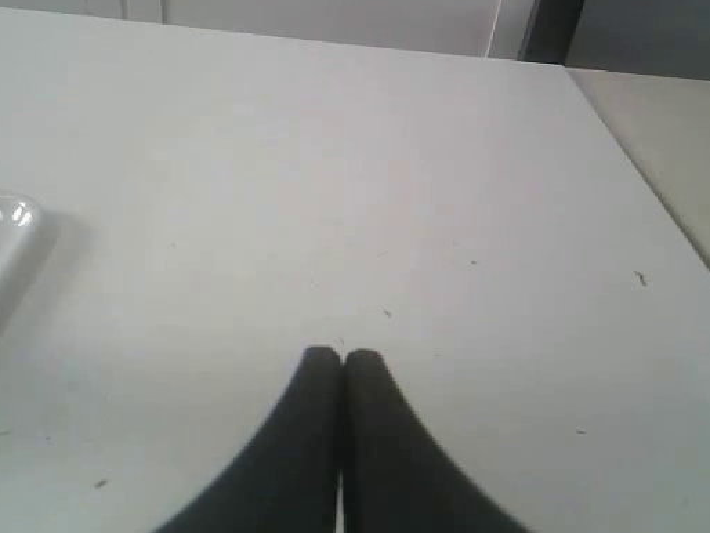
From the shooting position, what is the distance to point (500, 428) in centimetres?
32.2

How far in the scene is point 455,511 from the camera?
0.239ft

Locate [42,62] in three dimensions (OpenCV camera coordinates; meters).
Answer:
(-0.275, -0.179, 0.587)

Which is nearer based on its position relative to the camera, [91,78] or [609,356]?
[609,356]

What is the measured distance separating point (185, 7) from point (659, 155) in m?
0.57

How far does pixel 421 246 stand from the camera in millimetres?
427

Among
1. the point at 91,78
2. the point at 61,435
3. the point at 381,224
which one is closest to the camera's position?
the point at 61,435

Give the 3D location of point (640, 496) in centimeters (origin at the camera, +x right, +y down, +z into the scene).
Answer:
(12.1, 9.7, 30.1)

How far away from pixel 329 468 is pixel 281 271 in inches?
12.32

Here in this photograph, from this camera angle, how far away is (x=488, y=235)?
0.44 meters

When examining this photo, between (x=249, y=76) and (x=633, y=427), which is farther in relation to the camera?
(x=249, y=76)

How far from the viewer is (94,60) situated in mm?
602

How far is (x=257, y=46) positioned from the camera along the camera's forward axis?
66.6cm

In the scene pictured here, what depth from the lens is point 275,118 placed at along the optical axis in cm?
54.6

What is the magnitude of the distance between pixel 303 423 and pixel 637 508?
25.3 cm

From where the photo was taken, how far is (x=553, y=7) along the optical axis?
796 millimetres

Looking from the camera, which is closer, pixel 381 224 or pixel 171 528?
pixel 171 528

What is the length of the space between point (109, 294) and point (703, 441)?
0.30 meters

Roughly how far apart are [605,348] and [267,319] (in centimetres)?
18.1

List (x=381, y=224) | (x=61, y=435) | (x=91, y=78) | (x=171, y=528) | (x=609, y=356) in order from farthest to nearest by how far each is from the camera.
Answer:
(x=91, y=78) → (x=381, y=224) → (x=609, y=356) → (x=61, y=435) → (x=171, y=528)

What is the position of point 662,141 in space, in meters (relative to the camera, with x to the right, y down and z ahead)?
(0.262, -0.107, 0.583)

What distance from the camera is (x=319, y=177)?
48.0cm

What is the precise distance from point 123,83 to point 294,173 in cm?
19.9
